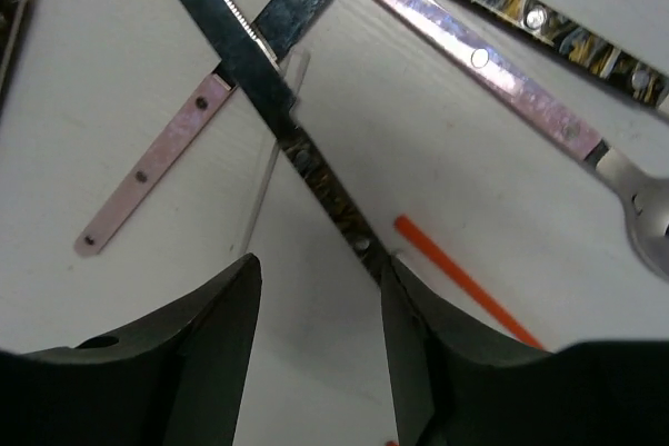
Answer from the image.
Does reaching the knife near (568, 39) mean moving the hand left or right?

right

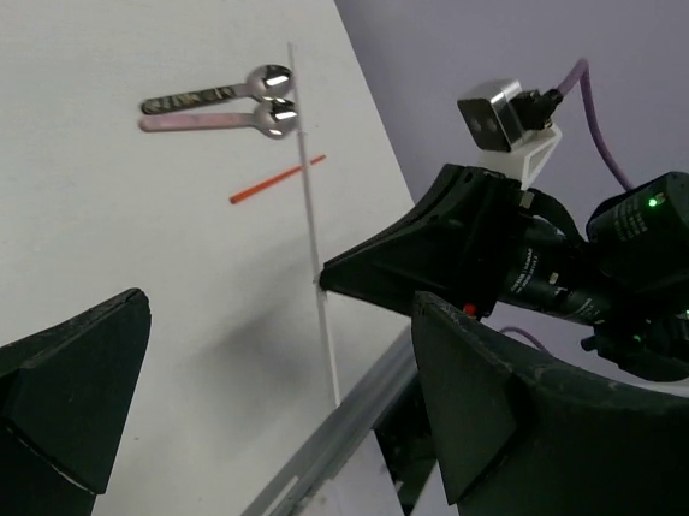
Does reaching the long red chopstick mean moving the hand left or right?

left

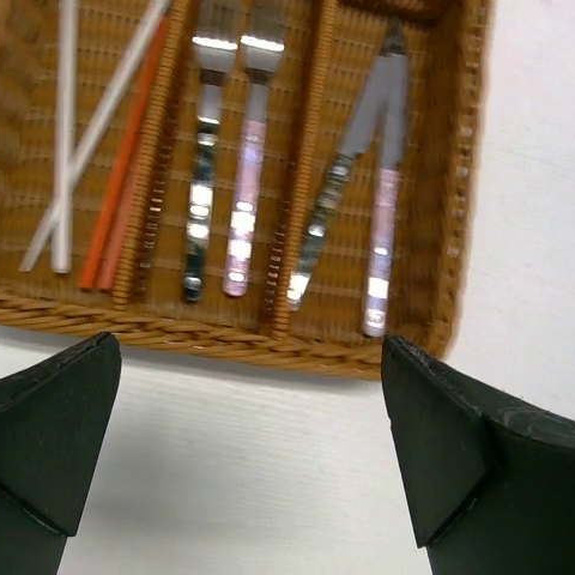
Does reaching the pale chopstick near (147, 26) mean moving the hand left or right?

left

